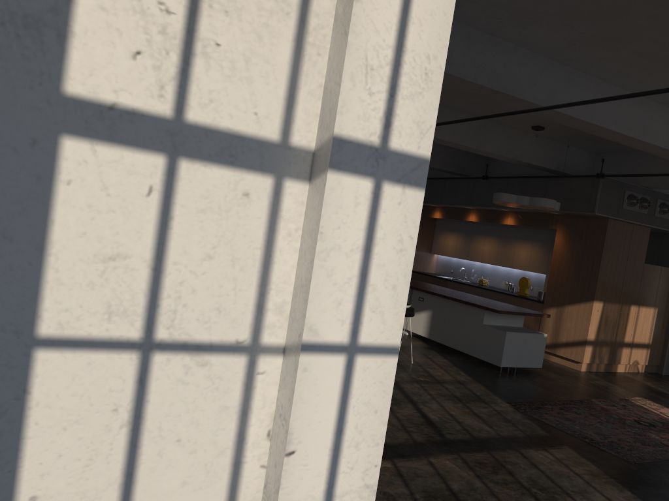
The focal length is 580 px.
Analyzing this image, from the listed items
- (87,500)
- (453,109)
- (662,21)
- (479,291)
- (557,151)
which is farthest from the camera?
(479,291)

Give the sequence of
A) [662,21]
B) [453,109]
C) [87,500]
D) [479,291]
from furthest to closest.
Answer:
[479,291] > [453,109] > [662,21] > [87,500]

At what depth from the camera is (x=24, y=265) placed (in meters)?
1.65

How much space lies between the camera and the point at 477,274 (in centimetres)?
1376

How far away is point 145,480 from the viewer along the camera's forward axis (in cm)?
189

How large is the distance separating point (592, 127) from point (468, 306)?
12.2 ft

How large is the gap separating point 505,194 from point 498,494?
5739 millimetres

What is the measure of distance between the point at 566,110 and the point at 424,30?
4.93m

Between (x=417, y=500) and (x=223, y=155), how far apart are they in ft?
10.3

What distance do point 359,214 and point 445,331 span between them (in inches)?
327

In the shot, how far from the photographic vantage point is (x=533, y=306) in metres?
11.1

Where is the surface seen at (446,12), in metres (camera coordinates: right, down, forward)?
(0.31, -0.90, 2.08)

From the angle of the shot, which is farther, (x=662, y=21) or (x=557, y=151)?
(x=557, y=151)

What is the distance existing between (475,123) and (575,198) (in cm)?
223

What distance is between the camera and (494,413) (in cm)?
664

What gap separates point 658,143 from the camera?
729 cm

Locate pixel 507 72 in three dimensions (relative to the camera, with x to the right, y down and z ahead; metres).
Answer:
(1.52, -1.96, 5.96)

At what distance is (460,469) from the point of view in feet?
15.8

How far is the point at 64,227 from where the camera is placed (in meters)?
1.69

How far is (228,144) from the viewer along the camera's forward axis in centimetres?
189

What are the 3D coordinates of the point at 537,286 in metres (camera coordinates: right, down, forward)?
(3.74, 0.49, 12.13)

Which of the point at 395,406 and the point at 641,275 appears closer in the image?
the point at 395,406

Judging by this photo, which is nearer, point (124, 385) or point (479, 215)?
point (124, 385)
